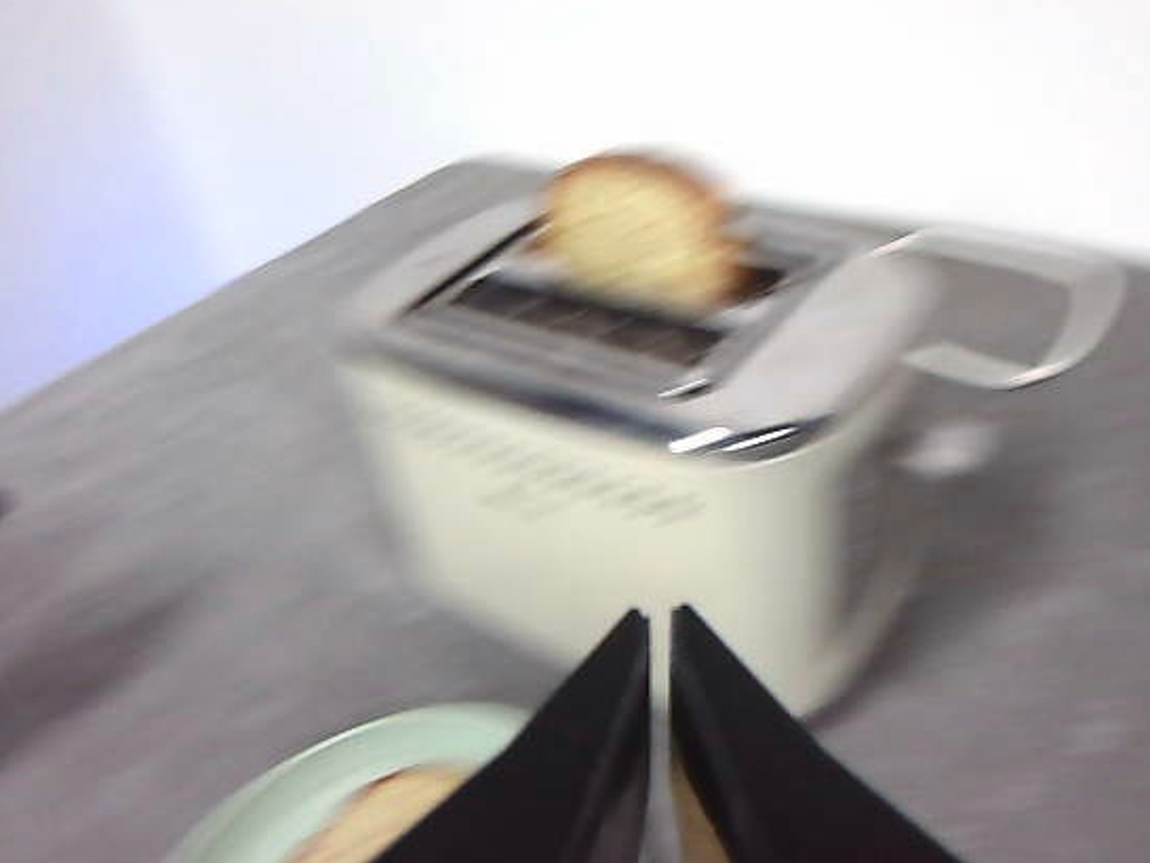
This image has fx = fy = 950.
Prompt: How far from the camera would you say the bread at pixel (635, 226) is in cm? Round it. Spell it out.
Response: forty-one centimetres

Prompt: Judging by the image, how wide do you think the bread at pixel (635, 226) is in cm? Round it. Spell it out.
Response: six centimetres

